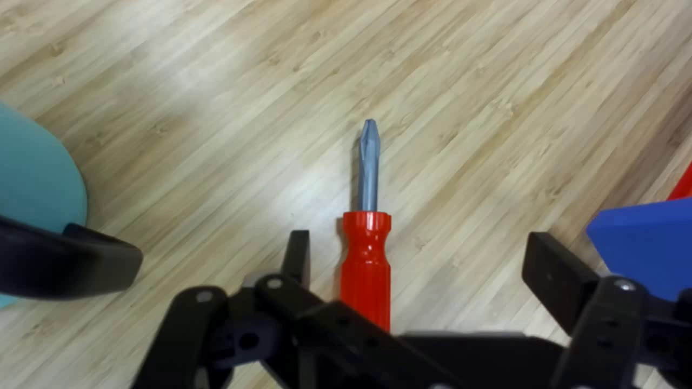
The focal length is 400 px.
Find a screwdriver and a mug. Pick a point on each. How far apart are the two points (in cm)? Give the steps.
Screwdriver: at (367, 254), depth ≈ 19.1 cm
Mug: at (33, 173), depth ≈ 14.2 cm
Difference in the image plane ≈ 12.8 cm
Depth difference = 19.1 − 14.2 = 4.9 cm
Distance = √(difference in the image plane² + depth difference²) = √(12.8² + 4.9²) = 13.7 cm
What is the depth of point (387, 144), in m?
0.221
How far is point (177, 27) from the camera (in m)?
0.208
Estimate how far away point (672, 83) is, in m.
0.268
